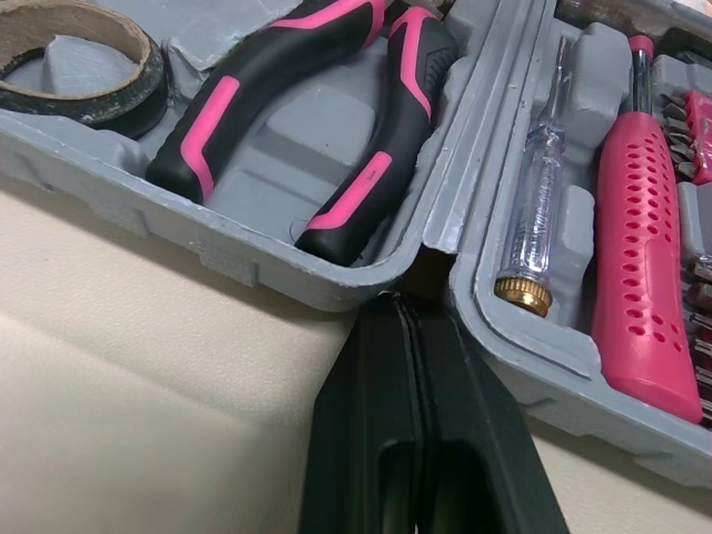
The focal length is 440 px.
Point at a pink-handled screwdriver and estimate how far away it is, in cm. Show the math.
Position in the image: (641, 255)
Edge pixels: (595, 238), (679, 228)
Apparent size = √((679 - 595)² + (238 - 228)²) = 85 px
Physical size ≈ 2.2 cm
Distance from the camera = focal length × physical size / apparent size = 440 × 2.2 / 85 = 11.4 cm
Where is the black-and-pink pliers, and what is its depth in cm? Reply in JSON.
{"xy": [381, 149], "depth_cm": 10.2}
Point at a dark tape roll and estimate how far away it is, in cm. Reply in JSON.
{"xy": [77, 55], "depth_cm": 10.6}
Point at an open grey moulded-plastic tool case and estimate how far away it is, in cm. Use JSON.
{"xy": [255, 267], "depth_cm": 8.6}
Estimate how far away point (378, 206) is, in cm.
9.4
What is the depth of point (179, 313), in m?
0.088
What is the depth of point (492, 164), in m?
0.107
